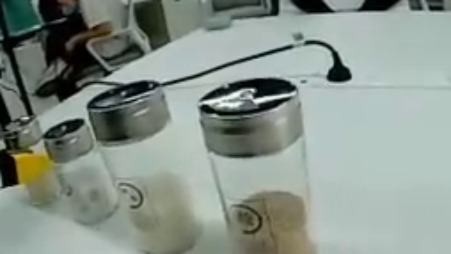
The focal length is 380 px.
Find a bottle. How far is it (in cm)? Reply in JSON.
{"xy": [251, 116], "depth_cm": 17.3}
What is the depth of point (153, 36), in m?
3.547
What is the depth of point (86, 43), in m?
2.127
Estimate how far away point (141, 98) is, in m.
0.224
